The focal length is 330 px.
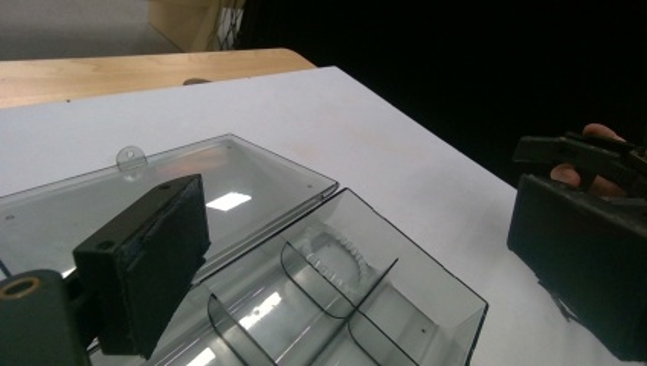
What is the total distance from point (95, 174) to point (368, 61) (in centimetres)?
98.1

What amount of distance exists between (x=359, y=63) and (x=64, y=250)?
1.051 meters

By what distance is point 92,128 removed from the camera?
0.848ft

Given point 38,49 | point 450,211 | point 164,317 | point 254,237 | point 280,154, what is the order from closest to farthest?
point 164,317
point 254,237
point 280,154
point 450,211
point 38,49

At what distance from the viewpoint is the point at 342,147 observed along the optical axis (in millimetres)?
379

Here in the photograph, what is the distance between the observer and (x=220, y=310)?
185 millimetres

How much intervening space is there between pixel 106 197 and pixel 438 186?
332 millimetres

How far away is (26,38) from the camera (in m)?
1.441

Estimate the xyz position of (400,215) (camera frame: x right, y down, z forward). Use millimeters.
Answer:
(76, 32, 325)

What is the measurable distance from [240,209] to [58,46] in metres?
1.791

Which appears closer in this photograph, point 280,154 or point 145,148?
point 145,148

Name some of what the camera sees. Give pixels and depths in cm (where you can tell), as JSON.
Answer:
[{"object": "lid", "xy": [229, 179], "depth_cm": 27.2}, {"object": "box", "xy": [432, 310], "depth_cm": 23.7}, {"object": "white bead bracelet", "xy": [336, 256]}]

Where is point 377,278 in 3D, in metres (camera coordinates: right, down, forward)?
(0.040, 0.070, 0.243)

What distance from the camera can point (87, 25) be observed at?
5.586ft

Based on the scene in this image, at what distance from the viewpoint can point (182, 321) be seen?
17.2cm

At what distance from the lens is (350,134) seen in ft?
1.336

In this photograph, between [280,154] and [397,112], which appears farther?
[397,112]

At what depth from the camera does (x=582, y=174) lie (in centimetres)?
31.3
